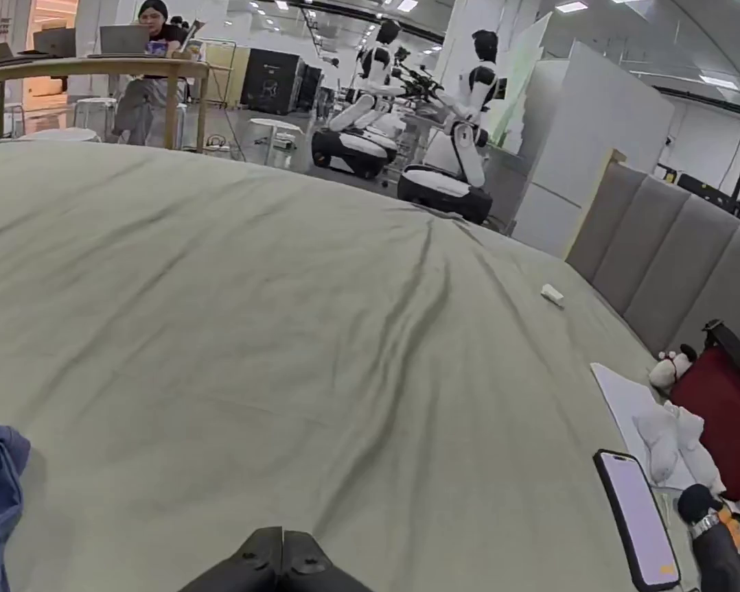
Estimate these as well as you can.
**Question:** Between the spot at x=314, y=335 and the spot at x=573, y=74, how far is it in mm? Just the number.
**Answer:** 3146

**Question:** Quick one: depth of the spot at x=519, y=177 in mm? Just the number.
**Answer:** 3093

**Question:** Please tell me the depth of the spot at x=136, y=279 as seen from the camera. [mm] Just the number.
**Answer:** 353

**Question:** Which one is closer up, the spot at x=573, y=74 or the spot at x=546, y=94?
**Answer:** spot at x=573, y=74

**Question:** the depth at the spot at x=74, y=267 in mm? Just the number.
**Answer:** 336

